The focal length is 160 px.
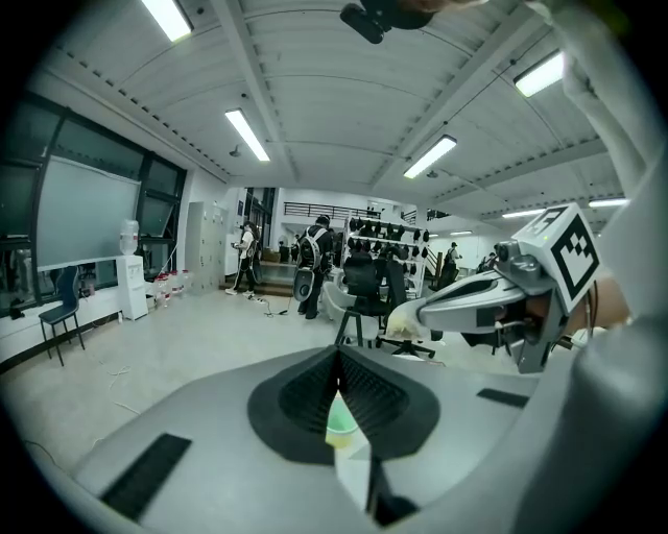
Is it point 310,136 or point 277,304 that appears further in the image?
point 277,304

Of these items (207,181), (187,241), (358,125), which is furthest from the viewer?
(207,181)

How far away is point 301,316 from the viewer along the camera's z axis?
2.412m

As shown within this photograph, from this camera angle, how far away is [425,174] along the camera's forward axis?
268.4 centimetres

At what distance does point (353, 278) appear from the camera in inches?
86.69

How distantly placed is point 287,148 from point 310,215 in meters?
3.260

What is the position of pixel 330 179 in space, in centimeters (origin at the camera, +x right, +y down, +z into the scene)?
(-8.3, -217.9, 360.9)

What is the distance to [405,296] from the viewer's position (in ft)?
5.060

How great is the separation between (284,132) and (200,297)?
322.9cm

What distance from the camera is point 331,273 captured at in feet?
7.447

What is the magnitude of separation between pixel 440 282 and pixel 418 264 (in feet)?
3.317

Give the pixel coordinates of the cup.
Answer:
[342, 417]

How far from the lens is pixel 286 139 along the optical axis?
2.121 m

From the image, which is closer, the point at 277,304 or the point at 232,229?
the point at 277,304

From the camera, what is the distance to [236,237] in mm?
3811

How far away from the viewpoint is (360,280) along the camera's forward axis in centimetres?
220.9

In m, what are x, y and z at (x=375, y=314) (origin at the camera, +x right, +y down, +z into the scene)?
(0.455, 0.517, 1.657)

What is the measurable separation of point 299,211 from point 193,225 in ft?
12.167
